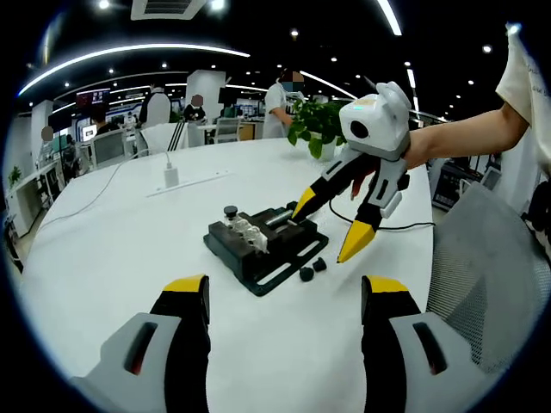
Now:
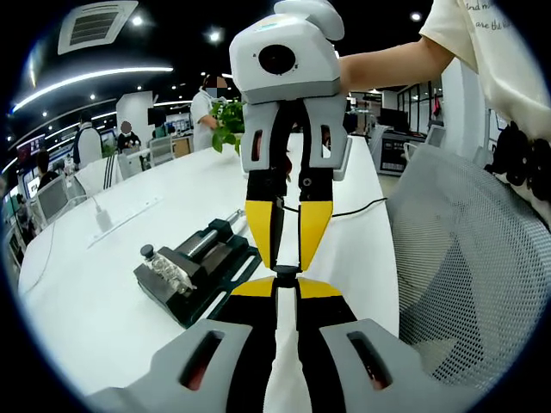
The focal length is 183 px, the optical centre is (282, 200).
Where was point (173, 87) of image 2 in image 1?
[247, 72]
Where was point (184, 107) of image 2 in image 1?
[255, 93]
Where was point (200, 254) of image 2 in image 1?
[274, 226]
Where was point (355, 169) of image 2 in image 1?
[413, 192]
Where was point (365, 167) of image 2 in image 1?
[421, 192]
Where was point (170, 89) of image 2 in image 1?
[244, 74]
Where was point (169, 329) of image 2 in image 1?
[226, 283]
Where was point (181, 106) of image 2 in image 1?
[252, 92]
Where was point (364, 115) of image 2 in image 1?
hidden
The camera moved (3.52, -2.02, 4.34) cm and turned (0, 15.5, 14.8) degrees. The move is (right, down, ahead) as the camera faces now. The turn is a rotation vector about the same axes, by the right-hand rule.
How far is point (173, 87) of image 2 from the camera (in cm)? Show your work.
Same point in image 1: (247, 72)
Lens distortion: too large to triangulate
Estimated depth ~ 416.9 cm
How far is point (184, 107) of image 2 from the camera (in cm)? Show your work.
Same point in image 1: (255, 93)
Lens distortion: too large to triangulate
Estimated depth ~ 483.3 cm
